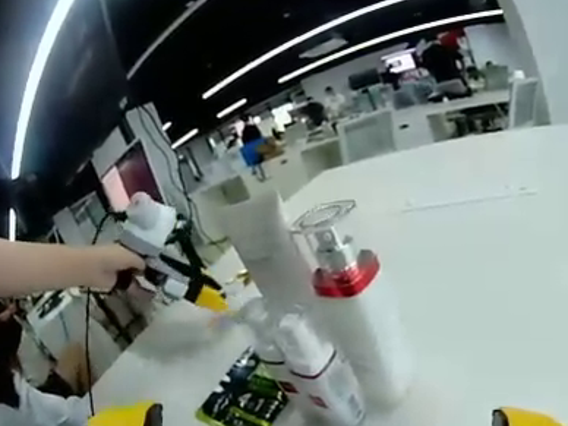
**closest to cam between the surface at (331, 13) and the surface at (456, 327)? Tell me briefly.**
Looks like the surface at (456, 327).

**I'm trying to figure out if the surface at (82, 356) or the surface at (180, 129) is closer to the camera. Which? Tell me briefly.**
the surface at (82, 356)

**How far back from the lens is the surface at (488, 35)? Tell me briefly.**
Somewhere near 3.66 m.

**Tell me the distance from the viewpoint to the surface at (321, 3). Tell me briefly.**
Maybe 3.60 m.

**Could you estimate how far the surface at (535, 161) is from the camera? Tell me briefly.**
0.53 m, roughly.

**So how far is the surface at (456, 327) from the surface at (331, 13)? Tell me briefly.**
Around 4.85 m.

